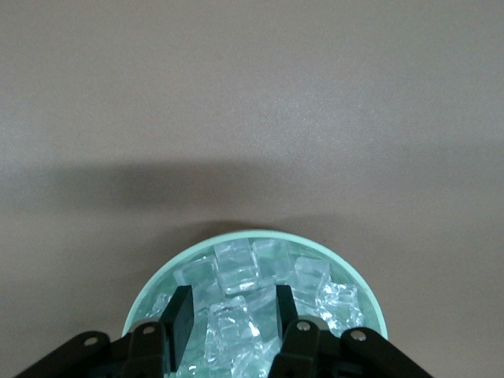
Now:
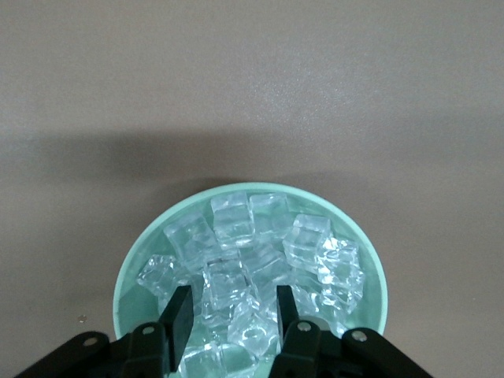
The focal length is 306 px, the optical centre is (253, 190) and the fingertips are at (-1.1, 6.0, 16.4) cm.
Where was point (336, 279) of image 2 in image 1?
[338, 324]
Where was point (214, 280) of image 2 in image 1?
[218, 325]
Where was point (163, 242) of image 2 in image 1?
[170, 285]
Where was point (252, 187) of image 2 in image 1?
[255, 235]
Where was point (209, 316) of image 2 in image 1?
[211, 359]
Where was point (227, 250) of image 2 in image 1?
[232, 295]
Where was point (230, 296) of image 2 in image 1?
[233, 340]
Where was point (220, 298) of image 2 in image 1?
[223, 341]
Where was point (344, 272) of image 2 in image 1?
[344, 314]
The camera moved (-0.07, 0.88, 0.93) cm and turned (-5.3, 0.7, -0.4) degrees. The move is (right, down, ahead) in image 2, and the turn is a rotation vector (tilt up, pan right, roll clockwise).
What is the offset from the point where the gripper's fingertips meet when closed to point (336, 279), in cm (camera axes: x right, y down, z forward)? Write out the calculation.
In image 1: (338, 324)
Lens distortion: small, but there's too little parallax to triangulate reliably
Estimated depth ≈ 16.4 cm
Right of the camera = (x - centre x) × depth / focal length = (336 - 253) × 16.4 / 306 = 4.4 cm
Down from the camera = (y - centre y) × depth / focal length = (279 - 190) × 16.4 / 306 = 4.8 cm
From the fingertips = (right, down, depth) - fingertips = (4.4, 4.8, 16.4) - (-1.1, 6.0, 16.4) = (5.5, -1.2, 0.0) cm
Would closing now pinch that exact spot? no
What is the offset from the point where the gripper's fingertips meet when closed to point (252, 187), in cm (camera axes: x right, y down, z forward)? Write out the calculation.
In image 1: (255, 235)
Lens distortion: small, but there's too little parallax to triangulate reliably
Estimated depth ≈ 14.8 cm
Right of the camera = (x - centre x) × depth / focal length = (252 - 253) × 14.8 / 306 = 0.0 cm
Down from the camera = (y - centre y) × depth / focal length = (187 - 190) × 14.8 / 306 = -0.1 cm
From the fingertips = (right, down, depth) - fingertips = (0.0, -0.1, 14.8) - (-1.1, 6.0, 16.4) = (1.1, -6.1, -1.6) cm
Would closing now pinch that exact spot? no
